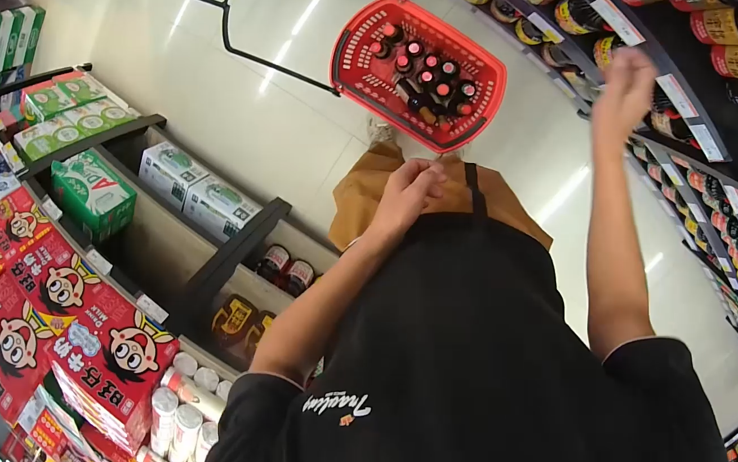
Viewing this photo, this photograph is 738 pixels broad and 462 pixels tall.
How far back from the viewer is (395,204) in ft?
1.440

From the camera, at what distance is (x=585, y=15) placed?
0.457 meters

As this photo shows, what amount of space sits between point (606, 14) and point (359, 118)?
37.88 inches

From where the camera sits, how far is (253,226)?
1.168 metres

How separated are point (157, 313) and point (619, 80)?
979 mm

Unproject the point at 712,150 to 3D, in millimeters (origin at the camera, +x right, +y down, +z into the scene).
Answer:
(589, -159, 372)

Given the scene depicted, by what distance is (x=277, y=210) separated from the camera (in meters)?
1.332

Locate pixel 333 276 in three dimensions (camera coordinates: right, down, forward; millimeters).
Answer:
(-43, 53, 410)

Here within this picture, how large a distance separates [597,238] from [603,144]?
12.1 cm

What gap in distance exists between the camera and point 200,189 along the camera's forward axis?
118.6cm

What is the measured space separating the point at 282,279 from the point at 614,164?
1130mm

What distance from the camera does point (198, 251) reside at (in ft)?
3.198

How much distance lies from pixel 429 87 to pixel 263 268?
84.3cm

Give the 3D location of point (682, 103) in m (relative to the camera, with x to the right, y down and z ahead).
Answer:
(0.493, -0.224, 0.364)

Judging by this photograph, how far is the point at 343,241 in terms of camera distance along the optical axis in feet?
1.941

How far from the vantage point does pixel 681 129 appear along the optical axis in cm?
50.1

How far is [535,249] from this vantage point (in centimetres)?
46.7

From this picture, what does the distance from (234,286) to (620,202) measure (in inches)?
40.19
